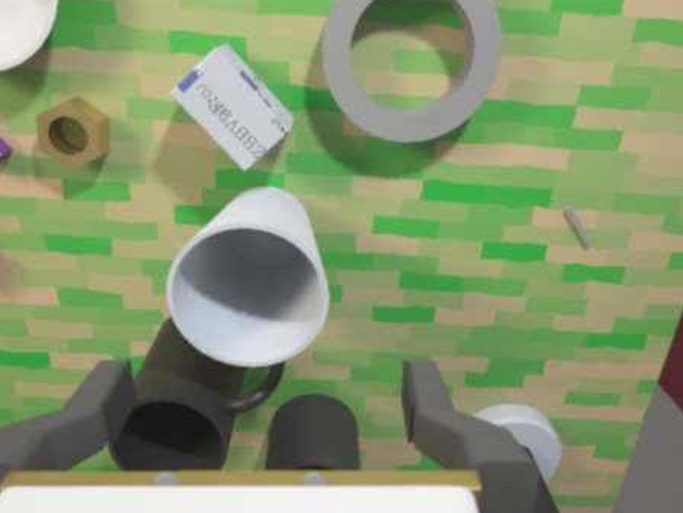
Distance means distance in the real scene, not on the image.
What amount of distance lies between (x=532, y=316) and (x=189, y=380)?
26.5cm

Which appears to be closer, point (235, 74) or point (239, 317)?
point (235, 74)

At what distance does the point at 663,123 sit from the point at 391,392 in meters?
0.29

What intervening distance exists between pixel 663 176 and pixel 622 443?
24.3cm

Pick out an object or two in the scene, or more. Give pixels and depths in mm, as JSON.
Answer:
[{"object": "cup", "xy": [251, 282], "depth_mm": 401}, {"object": "nut", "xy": [62, 144], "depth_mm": 379}, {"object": "box", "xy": [233, 106], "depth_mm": 338}, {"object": "mug", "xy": [181, 426], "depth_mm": 417}]

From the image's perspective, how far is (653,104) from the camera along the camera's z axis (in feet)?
1.27

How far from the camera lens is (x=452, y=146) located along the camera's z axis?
0.40 metres

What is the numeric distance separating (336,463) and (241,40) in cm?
29.5

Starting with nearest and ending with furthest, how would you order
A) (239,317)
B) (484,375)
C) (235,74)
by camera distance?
(235,74) < (239,317) < (484,375)

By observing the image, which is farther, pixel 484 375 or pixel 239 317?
pixel 484 375

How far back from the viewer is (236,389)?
393mm

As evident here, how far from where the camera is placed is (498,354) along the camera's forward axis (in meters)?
0.47

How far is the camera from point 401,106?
1.262ft

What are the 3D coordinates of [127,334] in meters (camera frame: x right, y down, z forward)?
(-0.168, 0.062, 0.449)

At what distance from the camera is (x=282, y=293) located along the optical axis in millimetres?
388

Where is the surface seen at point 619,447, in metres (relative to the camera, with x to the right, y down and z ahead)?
(0.247, 0.170, 0.507)

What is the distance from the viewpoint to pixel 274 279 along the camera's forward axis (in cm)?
40.6

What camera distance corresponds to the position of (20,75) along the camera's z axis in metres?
0.37
